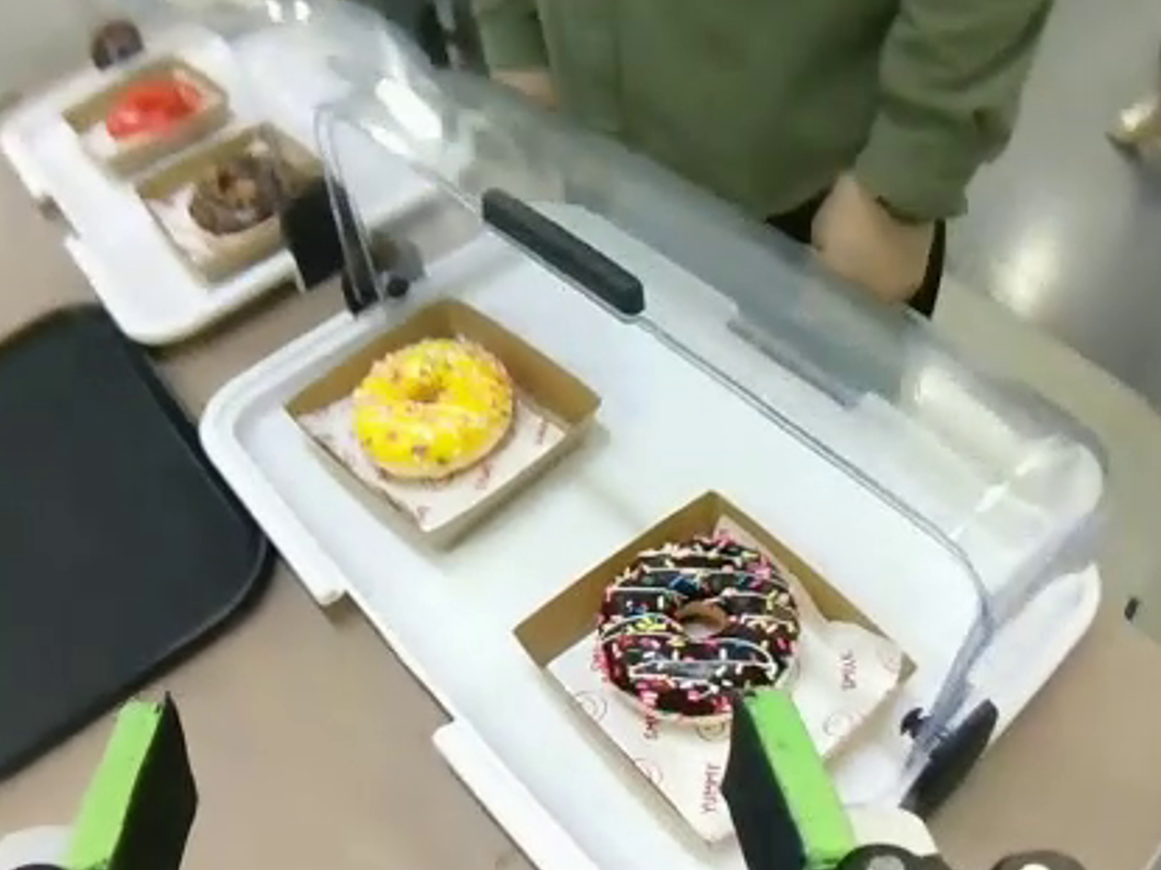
How much is the width of the yellow donut at (x=437, y=404)?
10 cm

